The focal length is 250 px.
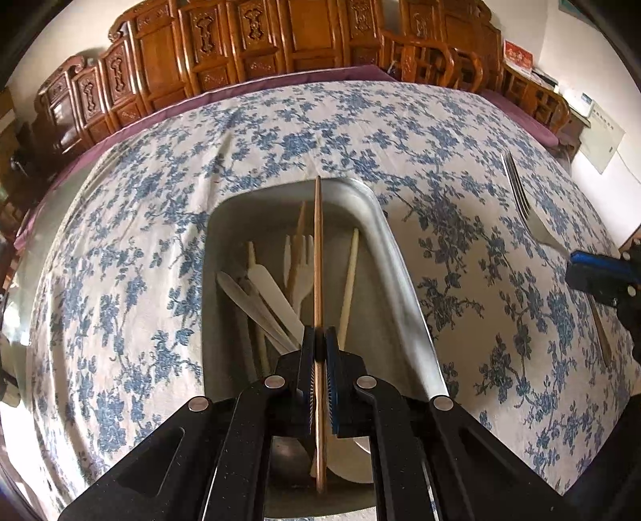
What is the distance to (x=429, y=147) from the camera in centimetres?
29.3

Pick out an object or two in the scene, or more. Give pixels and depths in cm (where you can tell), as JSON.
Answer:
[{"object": "grey tin", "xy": [397, 257], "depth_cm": 14.2}, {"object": "thin wooden chopstick", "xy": [319, 257]}]

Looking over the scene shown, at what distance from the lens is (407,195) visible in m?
0.241

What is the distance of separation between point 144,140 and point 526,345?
68.7 centimetres

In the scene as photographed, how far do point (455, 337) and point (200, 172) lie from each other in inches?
13.44

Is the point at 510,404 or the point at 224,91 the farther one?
the point at 224,91

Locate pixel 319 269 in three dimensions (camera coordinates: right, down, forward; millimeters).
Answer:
(-1, -2, 143)

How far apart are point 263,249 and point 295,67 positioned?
1097 millimetres

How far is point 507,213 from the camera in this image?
0.758ft

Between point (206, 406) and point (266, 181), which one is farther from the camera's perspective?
point (266, 181)

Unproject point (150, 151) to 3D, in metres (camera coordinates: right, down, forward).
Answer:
(-0.319, -0.227, 0.338)

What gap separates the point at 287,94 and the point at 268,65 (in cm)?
70.2

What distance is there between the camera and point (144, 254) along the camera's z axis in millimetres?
218

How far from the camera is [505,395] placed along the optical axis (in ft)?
0.452

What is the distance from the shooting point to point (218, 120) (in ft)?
1.187

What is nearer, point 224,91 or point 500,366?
point 500,366

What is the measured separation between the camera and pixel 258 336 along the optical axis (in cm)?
17.0

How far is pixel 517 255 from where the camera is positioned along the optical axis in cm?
20.2
